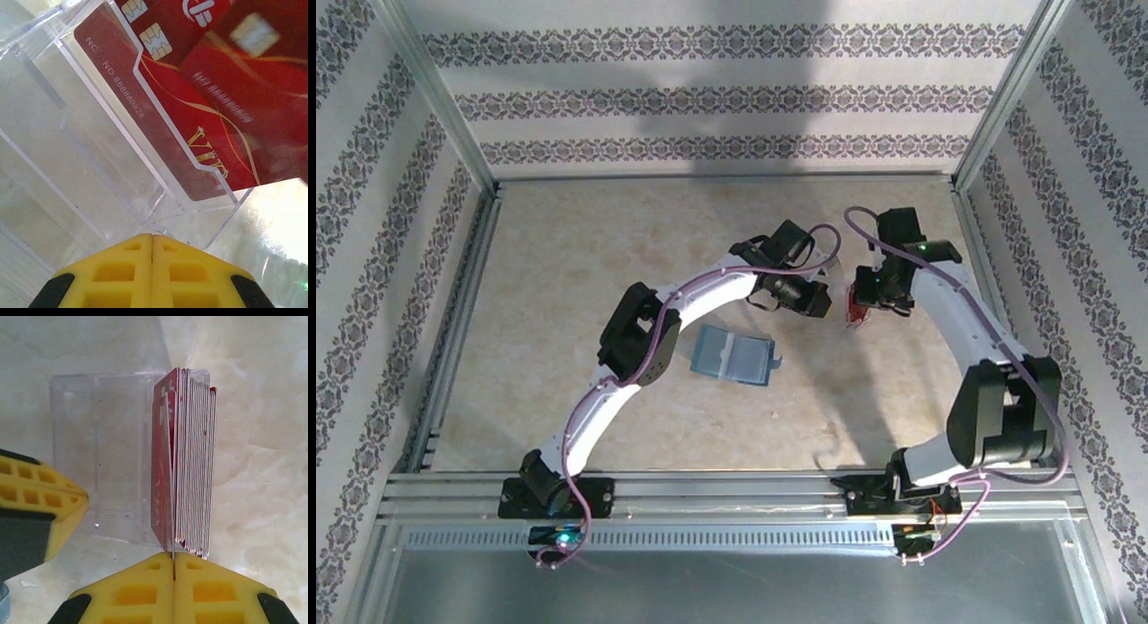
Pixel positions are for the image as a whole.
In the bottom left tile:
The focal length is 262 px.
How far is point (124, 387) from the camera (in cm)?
20.6
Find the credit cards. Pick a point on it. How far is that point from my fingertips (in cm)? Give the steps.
Where the fingertips would meet: at (172, 566), depth ≈ 9.3 cm
Credit cards: at (193, 458), depth ≈ 12.7 cm
Ahead = object depth - fingertip depth = 12.7 - 9.3 = 3.4 cm
Right of the fingertips ≈ 1.1 cm
Down from the fingertips ≈ -4.0 cm
Straight-line distance = √(ahead² + right² + down²) = √(3.4² + 1.1² + (-4.0)²) = 5.4 cm
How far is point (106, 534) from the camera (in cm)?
22.2
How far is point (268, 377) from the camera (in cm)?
19.5
